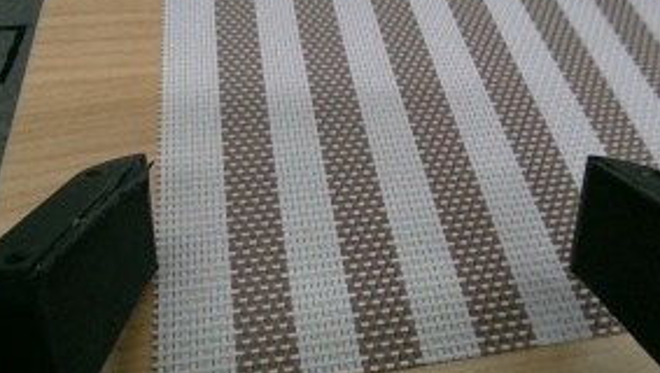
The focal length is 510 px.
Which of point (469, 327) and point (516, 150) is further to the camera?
point (516, 150)

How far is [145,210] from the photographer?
0.084 metres

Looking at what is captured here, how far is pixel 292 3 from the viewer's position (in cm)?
14.5

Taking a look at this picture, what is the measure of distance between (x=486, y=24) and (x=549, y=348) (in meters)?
0.090

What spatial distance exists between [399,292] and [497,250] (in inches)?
0.93

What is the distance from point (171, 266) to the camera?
4.09 inches

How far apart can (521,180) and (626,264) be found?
0.041 metres

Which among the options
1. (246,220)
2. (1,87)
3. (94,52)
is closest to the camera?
(246,220)

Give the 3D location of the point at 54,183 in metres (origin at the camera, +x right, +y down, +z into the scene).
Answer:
(-0.062, -0.001, 0.112)

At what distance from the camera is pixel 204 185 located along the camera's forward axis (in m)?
0.114

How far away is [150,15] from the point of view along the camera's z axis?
0.139 meters

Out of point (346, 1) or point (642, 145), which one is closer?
point (642, 145)

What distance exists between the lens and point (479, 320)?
10.1 cm

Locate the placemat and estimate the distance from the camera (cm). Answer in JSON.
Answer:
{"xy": [385, 106], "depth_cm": 12.7}

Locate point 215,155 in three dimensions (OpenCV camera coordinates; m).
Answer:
(-0.027, -0.007, 0.118)

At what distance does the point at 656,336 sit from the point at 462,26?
0.317 feet

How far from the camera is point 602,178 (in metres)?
0.082

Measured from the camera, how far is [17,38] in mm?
993
